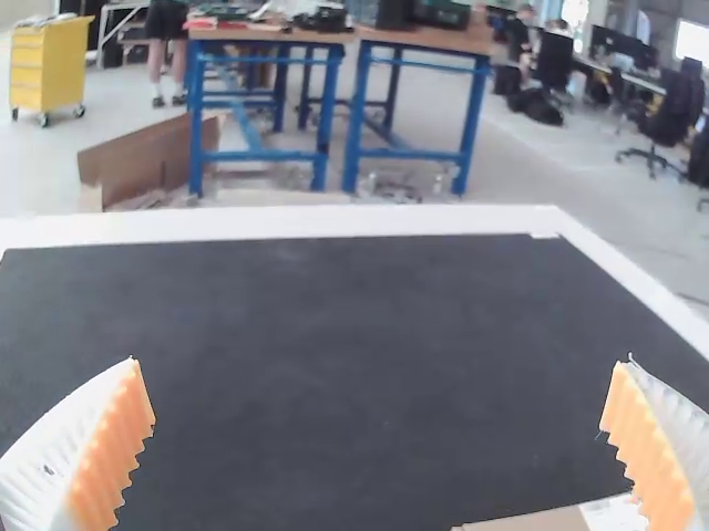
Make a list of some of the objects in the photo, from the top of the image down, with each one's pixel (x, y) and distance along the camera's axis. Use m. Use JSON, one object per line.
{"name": "blue workbench", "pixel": [377, 45], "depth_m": 3.317}
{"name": "yellow tool cart", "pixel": [48, 61], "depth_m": 4.247}
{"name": "black office chair", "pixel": [554, 69], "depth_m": 6.902}
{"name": "computer monitor", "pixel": [667, 74], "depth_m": 5.886}
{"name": "blue workbench", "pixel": [215, 79], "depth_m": 5.900}
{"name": "black office chair", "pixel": [619, 101], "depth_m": 6.866}
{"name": "black backpack", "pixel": [534, 103], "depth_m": 6.958}
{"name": "black office chair", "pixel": [681, 106], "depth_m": 5.848}
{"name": "cardboard box", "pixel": [154, 157], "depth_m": 3.122}

